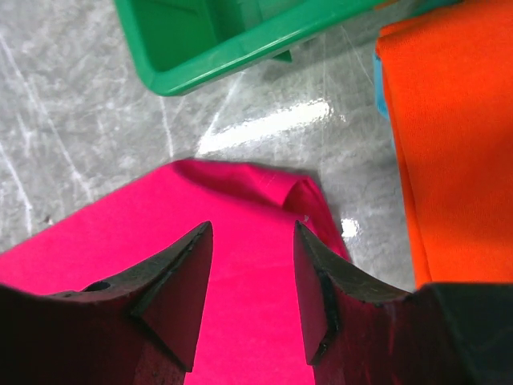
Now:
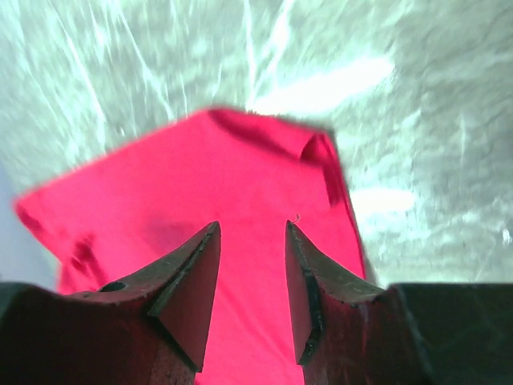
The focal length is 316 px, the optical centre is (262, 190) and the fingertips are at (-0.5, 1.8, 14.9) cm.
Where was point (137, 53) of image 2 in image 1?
[65, 153]
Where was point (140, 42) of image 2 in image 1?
[68, 144]
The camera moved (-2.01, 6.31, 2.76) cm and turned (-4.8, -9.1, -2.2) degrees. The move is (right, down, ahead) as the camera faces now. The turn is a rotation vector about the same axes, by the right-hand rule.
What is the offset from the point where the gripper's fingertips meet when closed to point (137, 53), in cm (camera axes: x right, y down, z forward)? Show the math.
Match in image 1: (65, 153)
Lens distortion: small
Corrected for the turn = (65, 153) rotated by (4.8, 9.1, 2.2) degrees = (129, 124)
Shift in y = 124 - 53 = 71 px
Pixels from centre = 124 - 190 = -66 px
Depth = (focal length * move down - pixels from centre * move ahead) / shift = (316 * 6.31 - (-66) * 2.76) / 71 = (1993.96 - (-182.16)) / 71 = 2176.12 / 71 = 30.6 cm
Right of the camera ≈ -12.2 cm
Down from the camera ≈ -13.5 cm
Offset = (right, down, depth) - fingertips = (-12.2, -13.5, 30.6) - (-0.5, 1.8, 14.9) = (-11.7, -15.3, 15.7) cm
Is that point where the fingertips would close? no
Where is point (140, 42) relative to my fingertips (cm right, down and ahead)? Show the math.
Match in image 1: (68, 144)
Lens distortion: small
Corrected for the turn = (68, 144) rotated by (4.8, 9.1, 2.2) degrees = (131, 115)
Shift in y = 115 - 42 = 73 px
Pixels from centre = 115 - 190 = -75 px
Depth = (focal length * move down - pixels from centre * move ahead) / shift = (316 * 6.31 - (-75) * 2.76) / 73 = (1993.96 - (-207)) / 73 = 2200.96 / 73 = 30.2 cm
Right of the camera ≈ -11.7 cm
Down from the camera ≈ -14.3 cm
Offset = (right, down, depth) - fingertips = (-11.7, -14.3, 30.2) - (-0.5, 1.8, 14.9) = (-11.2, -16.1, 15.3) cm
Is that point where the fingertips would close? no
